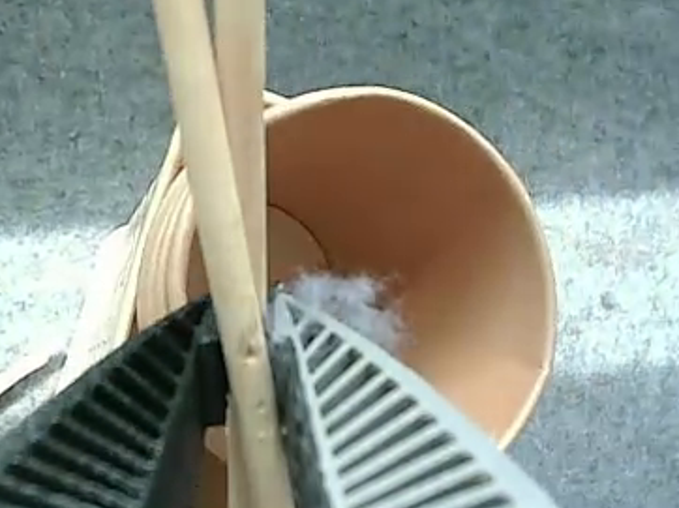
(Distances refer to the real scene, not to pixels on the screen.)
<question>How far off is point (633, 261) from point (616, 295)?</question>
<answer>The distance of point (616, 295) from point (633, 261) is about 2.1 cm.</answer>
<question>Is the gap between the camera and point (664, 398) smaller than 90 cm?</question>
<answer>Yes.</answer>
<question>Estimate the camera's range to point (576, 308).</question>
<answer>In this image, the depth of point (576, 308) is roughly 39.5 cm.</answer>
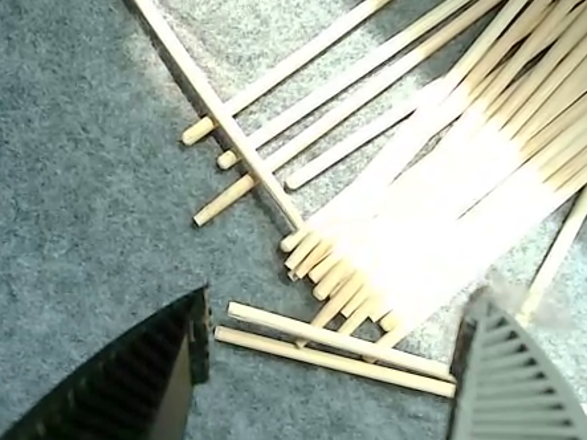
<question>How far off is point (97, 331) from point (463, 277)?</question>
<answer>The distance of point (463, 277) from point (97, 331) is about 15.4 cm.</answer>
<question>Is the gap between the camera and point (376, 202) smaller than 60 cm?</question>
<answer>Yes.</answer>
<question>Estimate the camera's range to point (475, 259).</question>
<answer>In this image, the depth of point (475, 259) is roughly 24.8 cm.</answer>
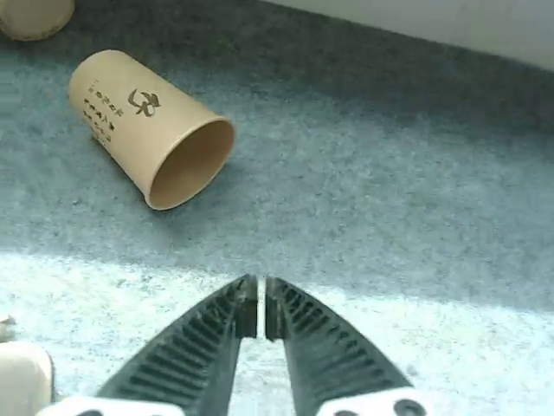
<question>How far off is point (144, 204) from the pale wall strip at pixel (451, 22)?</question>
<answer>The distance of the pale wall strip at pixel (451, 22) from point (144, 204) is about 30.1 cm.</answer>
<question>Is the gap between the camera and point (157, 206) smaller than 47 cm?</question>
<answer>Yes.</answer>
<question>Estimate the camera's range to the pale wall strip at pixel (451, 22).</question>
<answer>In this image, the depth of the pale wall strip at pixel (451, 22) is roughly 34.5 cm.</answer>
